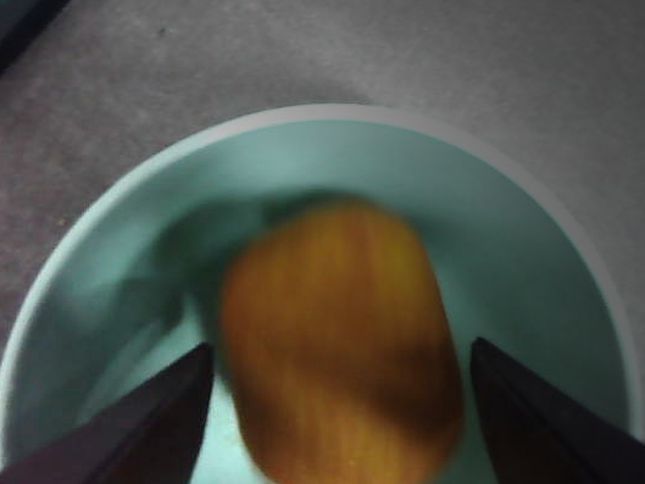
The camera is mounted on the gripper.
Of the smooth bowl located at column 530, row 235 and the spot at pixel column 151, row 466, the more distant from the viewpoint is the smooth bowl located at column 530, row 235.
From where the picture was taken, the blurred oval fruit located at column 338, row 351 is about 10.9 centimeters away.
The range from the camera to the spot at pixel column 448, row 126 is 16.7 centimeters.
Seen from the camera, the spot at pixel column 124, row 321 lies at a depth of 13.1 centimeters.
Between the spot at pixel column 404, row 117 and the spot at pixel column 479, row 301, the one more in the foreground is the spot at pixel column 404, row 117.
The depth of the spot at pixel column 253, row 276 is 11.9 centimeters.
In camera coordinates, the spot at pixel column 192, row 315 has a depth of 15.3 centimeters.
